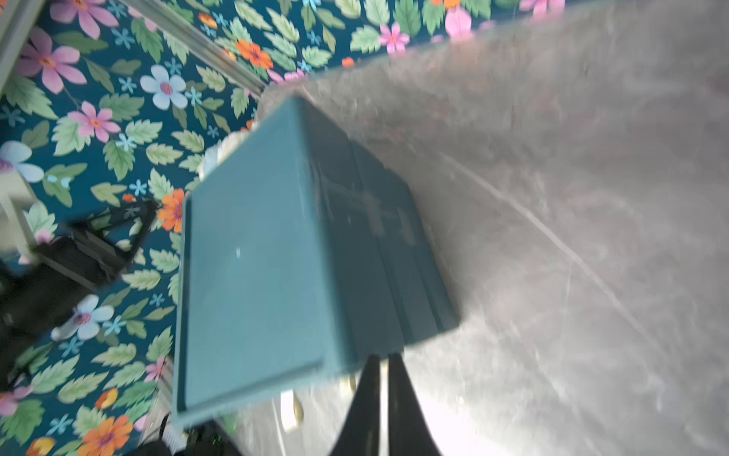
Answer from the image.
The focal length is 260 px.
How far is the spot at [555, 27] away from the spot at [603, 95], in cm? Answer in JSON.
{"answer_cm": 11.7}

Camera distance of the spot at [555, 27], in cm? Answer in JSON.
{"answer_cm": 33.8}

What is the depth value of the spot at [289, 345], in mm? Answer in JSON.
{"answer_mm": 156}

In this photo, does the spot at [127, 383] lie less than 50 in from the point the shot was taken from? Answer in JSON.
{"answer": true}

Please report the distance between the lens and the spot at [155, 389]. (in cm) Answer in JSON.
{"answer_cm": 69.1}

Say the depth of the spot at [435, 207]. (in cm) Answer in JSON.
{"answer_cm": 36.8}

